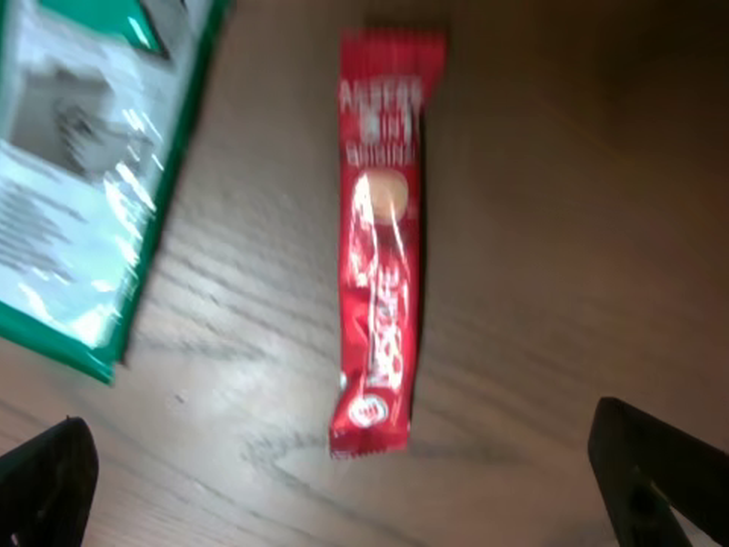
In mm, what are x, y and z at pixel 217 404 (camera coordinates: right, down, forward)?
(-63, 56, 207)

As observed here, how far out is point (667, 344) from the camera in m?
0.192

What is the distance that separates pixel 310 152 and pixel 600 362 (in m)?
0.136

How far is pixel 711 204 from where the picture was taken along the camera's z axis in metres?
0.176

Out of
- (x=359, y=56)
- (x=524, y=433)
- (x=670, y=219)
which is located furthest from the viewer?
(x=524, y=433)

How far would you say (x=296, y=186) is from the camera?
178 mm

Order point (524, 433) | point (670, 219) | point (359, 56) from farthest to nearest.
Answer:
point (524, 433)
point (670, 219)
point (359, 56)

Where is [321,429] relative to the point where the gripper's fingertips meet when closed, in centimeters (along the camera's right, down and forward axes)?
(-1.2, 3.2, 11.4)

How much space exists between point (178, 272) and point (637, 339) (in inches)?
6.97

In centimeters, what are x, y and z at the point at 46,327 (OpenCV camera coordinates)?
(-12.6, 2.1, 18.6)

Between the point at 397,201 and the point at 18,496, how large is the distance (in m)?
0.127

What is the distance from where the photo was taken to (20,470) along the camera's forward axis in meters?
0.071

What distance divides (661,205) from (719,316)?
0.160 feet

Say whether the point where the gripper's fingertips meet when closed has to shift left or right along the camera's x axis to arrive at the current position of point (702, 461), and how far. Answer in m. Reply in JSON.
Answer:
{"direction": "right", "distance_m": 0.054}

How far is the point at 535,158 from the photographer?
0.567 feet

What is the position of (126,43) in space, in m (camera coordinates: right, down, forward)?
(-0.076, -0.074, 0.151)

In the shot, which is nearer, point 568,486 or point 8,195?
point 8,195

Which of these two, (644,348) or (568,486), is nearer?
(644,348)

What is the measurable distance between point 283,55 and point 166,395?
145 millimetres

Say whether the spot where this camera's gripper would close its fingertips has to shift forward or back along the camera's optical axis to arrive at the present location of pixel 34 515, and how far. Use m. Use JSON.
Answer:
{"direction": "back", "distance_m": 0.019}

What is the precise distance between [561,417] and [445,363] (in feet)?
0.170

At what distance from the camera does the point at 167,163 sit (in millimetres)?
168

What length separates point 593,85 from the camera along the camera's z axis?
0.166 metres

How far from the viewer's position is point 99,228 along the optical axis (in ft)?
0.569

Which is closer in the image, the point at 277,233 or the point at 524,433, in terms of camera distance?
the point at 277,233

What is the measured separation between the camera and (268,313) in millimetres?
194

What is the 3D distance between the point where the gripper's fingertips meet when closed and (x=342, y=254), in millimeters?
91
